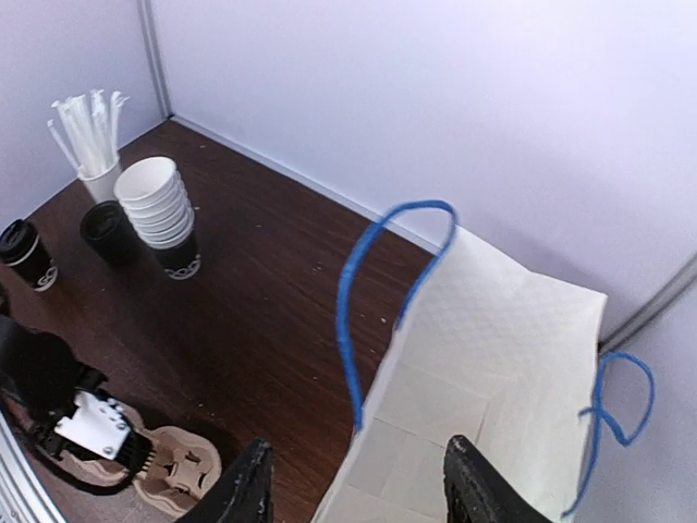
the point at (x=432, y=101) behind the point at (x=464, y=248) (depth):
18 centimeters
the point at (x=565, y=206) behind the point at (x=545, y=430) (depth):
20 centimeters
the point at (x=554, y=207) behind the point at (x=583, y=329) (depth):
20 centimeters
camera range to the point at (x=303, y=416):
45 centimeters
